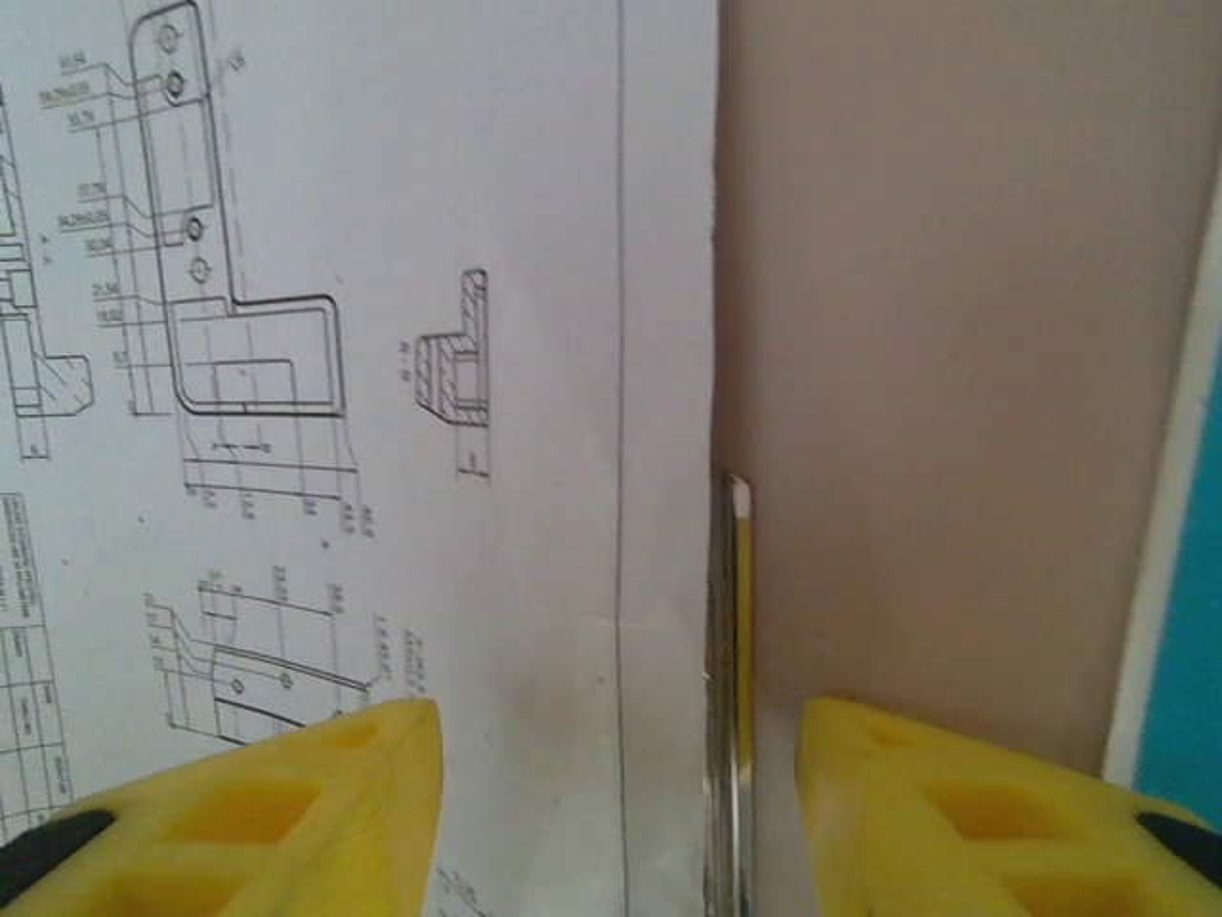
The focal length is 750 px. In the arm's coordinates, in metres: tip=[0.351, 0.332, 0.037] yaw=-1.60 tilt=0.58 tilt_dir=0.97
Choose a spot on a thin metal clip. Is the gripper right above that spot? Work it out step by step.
Thin metal clip: at (728, 688)
Going straight down, the gripper lands at: (662, 694)
Offset right in the picture ≈ 0.009 m
Offset up in the picture ≈ 0.002 m
Picture right, in the arm's axes = (cos(yaw), sin(yaw)) = (cos(-1.60), sin(-1.60)) = (-0.029, -1.000)
Picture up, in the arm's axes = (-sin(yaw), cos(yaw)) = (1.000, -0.029)
Move = offset right × picture right + offset up × picture up = 0.009 × (-0.029, -1.000) + 0.002 × (1.000, -0.029) = (0.002, -0.009) m
Target = tip + move = (0.351, 0.332) + (0.002, -0.009) = (0.353, 0.323) m
Distance to move = √(0.002² + (-0.009)²) = 0.009 m
Lined up (within 0.02 m)? 0.009 < 0.02, so yes
